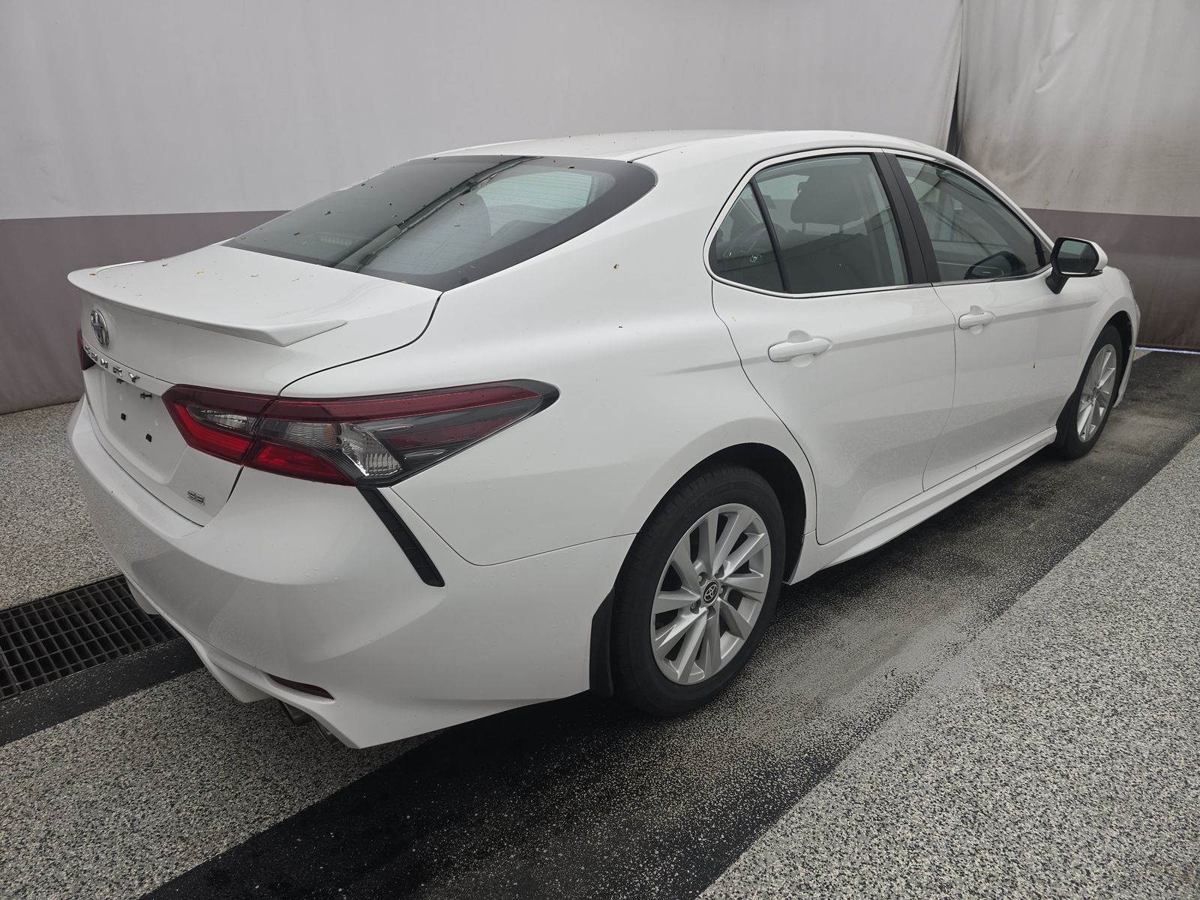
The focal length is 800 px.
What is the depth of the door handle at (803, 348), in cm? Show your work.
Edges: (768, 355), (831, 342)
Actual size ≈ 15.6 cm
Size in the image = √((831 − 768)² + (355 − 342)²) = 64 px
Distance = focal length × actual size ÷ size in the image = 800 × 15.6 ÷ 64 = 195.0 cm
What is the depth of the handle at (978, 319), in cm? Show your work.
Edges: (957, 321), (994, 314)
Actual size ≈ 12.2 cm
Size in the image = √((994 − 957)² + (321 − 314)²) = 38 px
Distance = focal length × actual size ÷ size in the image = 800 × 12.2 ÷ 38 = 256.8 cm
